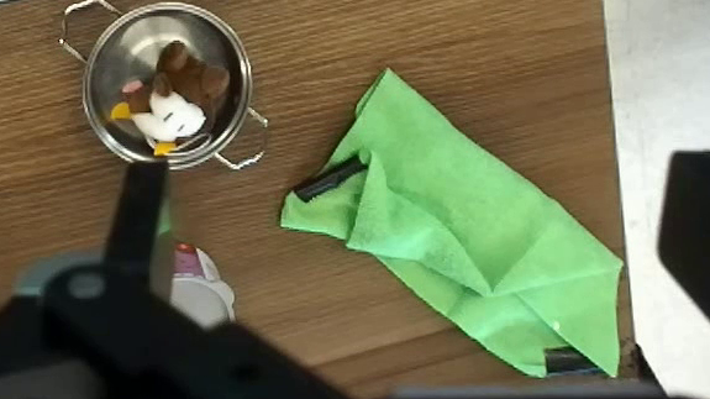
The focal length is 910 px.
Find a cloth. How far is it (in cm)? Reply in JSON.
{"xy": [471, 219], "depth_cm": 60.8}
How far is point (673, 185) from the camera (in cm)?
15.8
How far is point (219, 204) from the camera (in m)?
0.59
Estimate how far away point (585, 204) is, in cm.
65.2
